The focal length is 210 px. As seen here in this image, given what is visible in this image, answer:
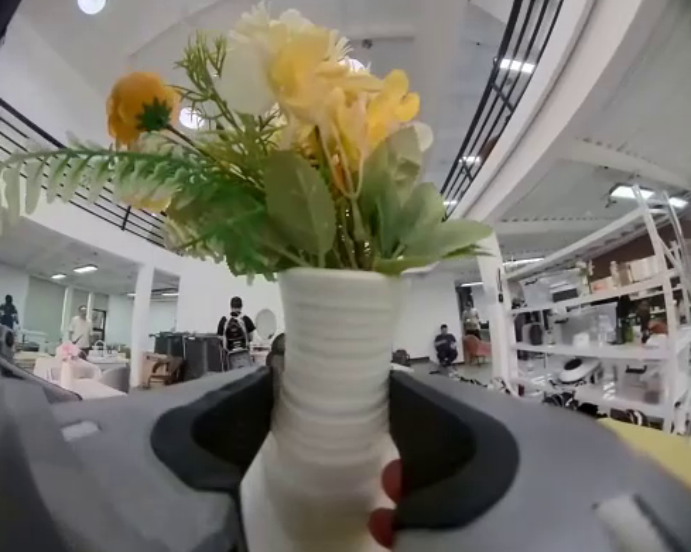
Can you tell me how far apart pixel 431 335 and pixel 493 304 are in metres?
3.393

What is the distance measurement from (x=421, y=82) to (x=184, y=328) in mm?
7335

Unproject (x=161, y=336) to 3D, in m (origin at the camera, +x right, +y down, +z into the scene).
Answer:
(-3.264, 1.137, 3.001)

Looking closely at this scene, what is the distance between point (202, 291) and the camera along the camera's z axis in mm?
3734

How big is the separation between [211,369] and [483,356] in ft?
20.176

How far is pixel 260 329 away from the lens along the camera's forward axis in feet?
11.668

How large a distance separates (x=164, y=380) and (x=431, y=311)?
6212 millimetres

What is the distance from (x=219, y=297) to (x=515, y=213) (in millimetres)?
5468

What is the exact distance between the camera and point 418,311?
5.817 metres

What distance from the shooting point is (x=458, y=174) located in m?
3.440

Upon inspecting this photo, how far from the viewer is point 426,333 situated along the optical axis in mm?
5678

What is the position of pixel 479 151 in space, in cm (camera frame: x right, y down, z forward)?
(199.9, -178.9, 260.4)

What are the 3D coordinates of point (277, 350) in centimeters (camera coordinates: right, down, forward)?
(-51.8, 58.5, 155.9)

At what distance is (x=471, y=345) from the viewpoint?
529.1 cm

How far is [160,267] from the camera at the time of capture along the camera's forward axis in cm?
352.5

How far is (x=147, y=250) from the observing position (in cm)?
324.7

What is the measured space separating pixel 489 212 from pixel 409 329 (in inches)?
158.43

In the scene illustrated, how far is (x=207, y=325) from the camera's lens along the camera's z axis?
3.590 m
